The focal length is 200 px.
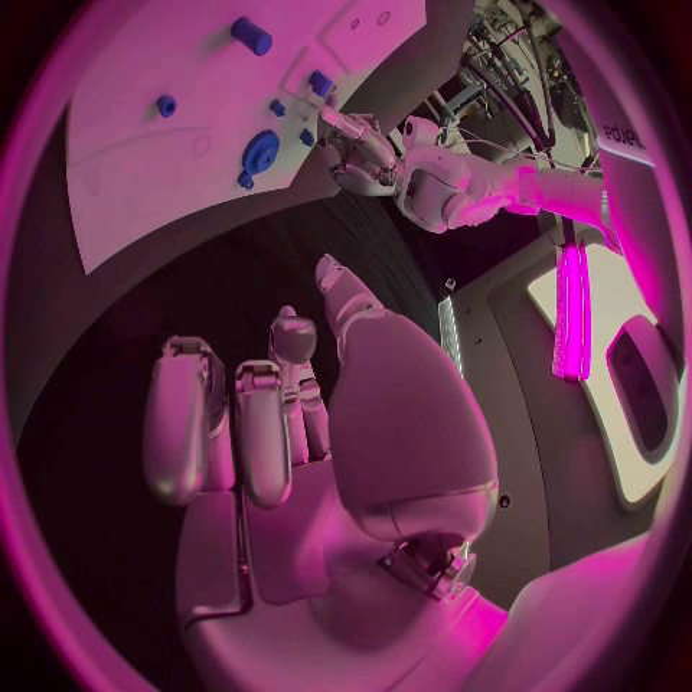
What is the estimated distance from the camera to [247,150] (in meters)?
0.193

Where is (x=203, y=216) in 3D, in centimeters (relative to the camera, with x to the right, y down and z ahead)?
(-21.9, -16.4, 23.8)

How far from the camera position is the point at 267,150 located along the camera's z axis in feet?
0.679

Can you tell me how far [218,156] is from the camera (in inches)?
6.52

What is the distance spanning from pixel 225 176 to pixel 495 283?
9.091 feet

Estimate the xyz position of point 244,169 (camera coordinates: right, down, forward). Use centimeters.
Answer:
(-14.0, -20.5, 21.7)

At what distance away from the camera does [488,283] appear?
2043 millimetres

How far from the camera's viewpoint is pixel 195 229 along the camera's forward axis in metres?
0.241

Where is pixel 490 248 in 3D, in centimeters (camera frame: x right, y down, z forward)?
(204.5, -105.7, 205.4)

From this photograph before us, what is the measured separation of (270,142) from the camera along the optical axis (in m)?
0.203

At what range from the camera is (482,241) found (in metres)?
2.054

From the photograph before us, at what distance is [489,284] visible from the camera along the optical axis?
200.7 centimetres

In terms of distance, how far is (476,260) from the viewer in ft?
7.128
